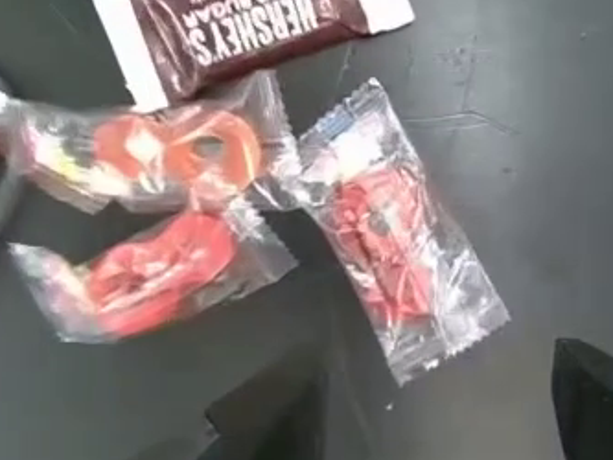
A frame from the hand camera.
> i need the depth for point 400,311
About 0.172 m from the camera.
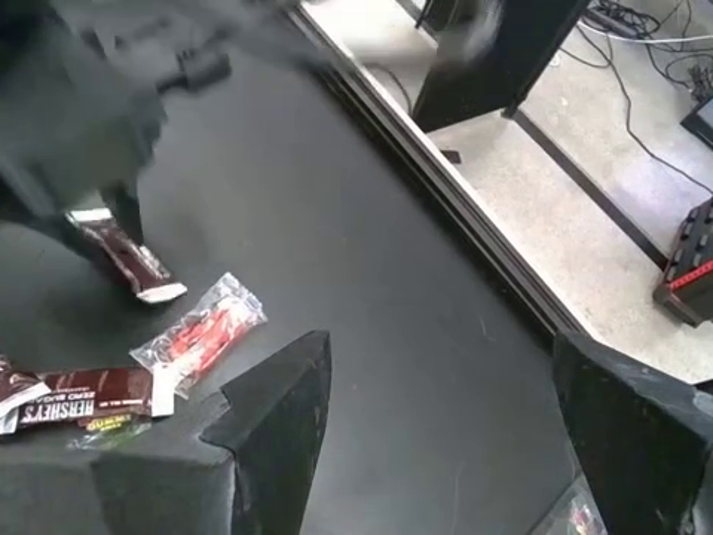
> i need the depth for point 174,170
About 0.343 m from the camera.
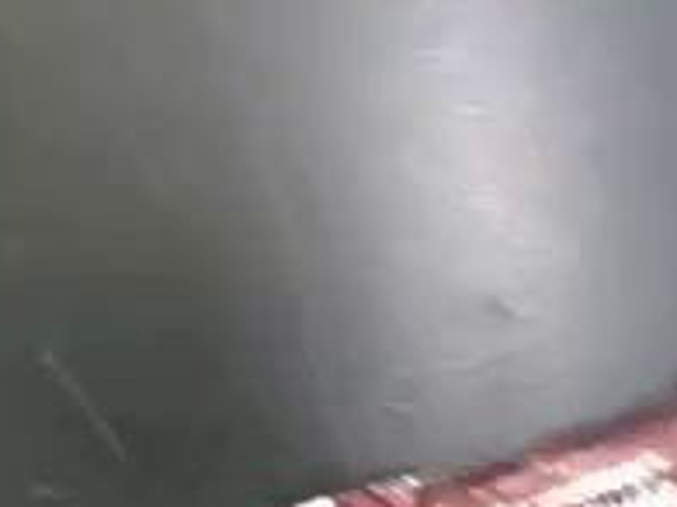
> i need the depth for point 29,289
About 0.161 m from the camera.
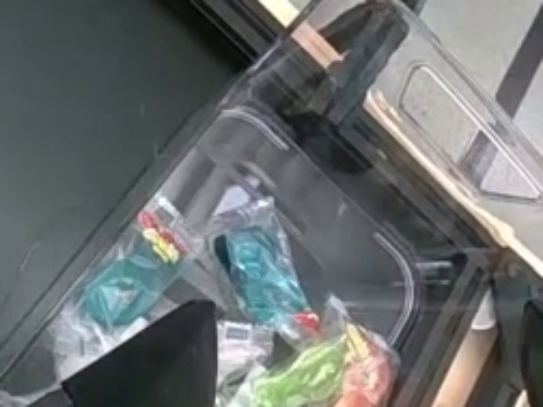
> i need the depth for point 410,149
About 0.317 m from the camera.
